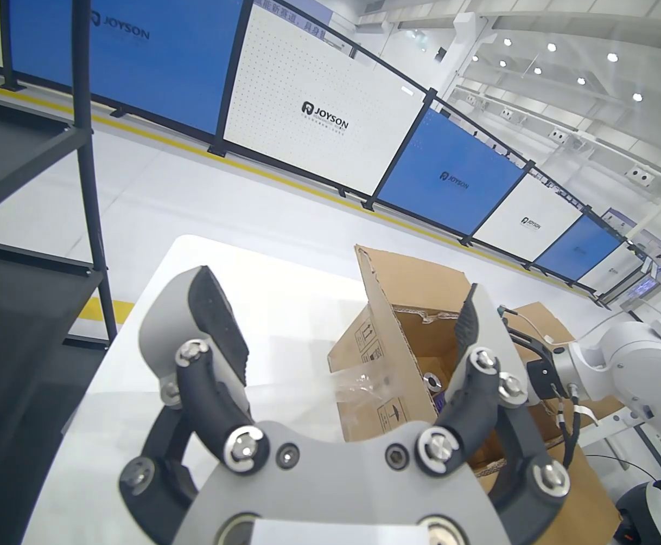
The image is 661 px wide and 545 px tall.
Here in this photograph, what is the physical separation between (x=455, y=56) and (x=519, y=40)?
1.35m

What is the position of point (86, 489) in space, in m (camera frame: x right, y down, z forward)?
(-0.252, 0.222, 0.244)

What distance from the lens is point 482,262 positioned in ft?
9.77

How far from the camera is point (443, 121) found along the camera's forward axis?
7.027ft

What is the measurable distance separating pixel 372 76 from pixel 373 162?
0.67m

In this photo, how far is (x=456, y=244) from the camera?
119.58 inches

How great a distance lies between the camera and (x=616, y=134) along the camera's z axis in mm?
3754

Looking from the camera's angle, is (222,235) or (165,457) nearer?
(165,457)

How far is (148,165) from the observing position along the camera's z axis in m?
1.74

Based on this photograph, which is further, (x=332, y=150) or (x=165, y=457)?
(x=332, y=150)

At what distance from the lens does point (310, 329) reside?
0.52 m

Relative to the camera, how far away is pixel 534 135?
4.47m

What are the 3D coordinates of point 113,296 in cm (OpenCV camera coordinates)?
(-87.3, 9.5, 103.4)

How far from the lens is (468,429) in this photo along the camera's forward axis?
0.07 metres

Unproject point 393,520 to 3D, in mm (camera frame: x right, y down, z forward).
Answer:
(13, 51, 50)

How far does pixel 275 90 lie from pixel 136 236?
1466 millimetres

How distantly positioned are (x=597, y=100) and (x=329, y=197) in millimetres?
5327

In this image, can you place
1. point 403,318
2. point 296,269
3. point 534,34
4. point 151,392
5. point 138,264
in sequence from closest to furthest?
point 151,392 → point 403,318 → point 296,269 → point 138,264 → point 534,34

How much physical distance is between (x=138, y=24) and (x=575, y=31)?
224.26 inches

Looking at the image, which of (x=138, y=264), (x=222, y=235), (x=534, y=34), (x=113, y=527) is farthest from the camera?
(x=534, y=34)

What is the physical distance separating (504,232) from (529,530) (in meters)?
3.66

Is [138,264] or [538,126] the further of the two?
[538,126]

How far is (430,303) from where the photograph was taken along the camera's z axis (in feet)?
1.49
